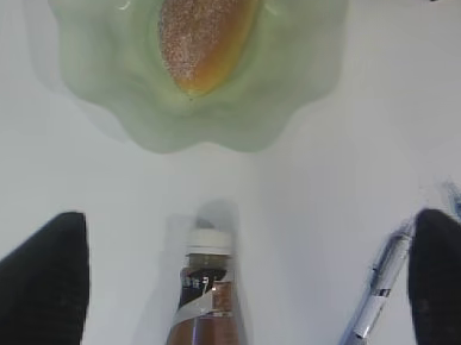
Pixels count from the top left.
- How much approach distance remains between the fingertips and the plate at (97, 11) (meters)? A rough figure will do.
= 0.35
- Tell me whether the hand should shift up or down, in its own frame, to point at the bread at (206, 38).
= down
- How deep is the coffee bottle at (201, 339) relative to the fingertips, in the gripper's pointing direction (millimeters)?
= 198
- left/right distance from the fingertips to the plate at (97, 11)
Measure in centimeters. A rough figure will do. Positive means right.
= -11
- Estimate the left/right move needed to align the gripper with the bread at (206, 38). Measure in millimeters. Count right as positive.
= -27
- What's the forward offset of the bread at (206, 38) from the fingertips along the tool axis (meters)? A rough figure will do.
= 0.30
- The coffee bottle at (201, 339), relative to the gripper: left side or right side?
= left
